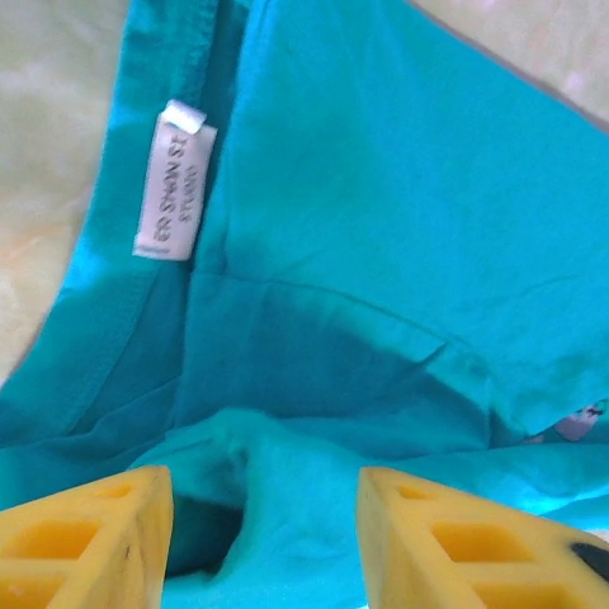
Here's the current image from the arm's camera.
To place the label at the teal t-shirt at <423, 278>, the robot would have to move it horizontally to the right in the image.
Vertical direction in the photo, the label to the teal t-shirt at <423, 278>: down.
